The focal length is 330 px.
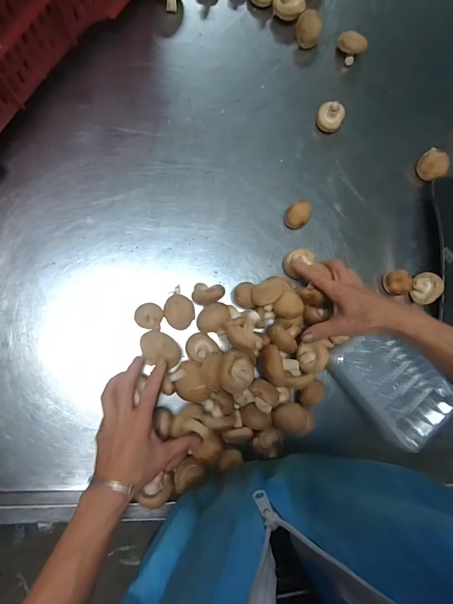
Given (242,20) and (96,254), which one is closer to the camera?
(96,254)

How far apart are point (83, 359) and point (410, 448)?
481 mm

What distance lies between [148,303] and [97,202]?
169mm

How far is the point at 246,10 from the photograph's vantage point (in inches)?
21.83

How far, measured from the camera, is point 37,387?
18.22 inches

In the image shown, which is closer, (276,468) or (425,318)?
(276,468)

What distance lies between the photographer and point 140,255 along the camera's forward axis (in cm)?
49.7

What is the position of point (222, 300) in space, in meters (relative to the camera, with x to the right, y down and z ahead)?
(-0.006, -0.002, 0.498)

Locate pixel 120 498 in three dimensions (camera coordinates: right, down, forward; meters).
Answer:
(-0.116, 0.217, 0.368)

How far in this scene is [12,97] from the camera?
0.431 metres

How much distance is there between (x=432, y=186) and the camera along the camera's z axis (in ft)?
1.772

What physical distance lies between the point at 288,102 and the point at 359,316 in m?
0.374

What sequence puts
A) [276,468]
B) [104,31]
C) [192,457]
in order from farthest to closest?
[104,31], [192,457], [276,468]

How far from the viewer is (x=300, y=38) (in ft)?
1.787

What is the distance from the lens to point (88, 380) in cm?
47.3

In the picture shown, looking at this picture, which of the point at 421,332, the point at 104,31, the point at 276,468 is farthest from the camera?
the point at 104,31

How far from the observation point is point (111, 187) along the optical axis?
0.499 meters

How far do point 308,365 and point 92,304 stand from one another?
0.318 metres

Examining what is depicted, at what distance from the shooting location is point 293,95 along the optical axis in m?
0.548

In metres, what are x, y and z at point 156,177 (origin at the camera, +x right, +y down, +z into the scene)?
(-0.107, -0.189, 0.508)

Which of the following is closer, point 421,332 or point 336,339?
point 421,332

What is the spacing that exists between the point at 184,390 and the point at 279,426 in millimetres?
143

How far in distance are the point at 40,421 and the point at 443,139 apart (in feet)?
2.616
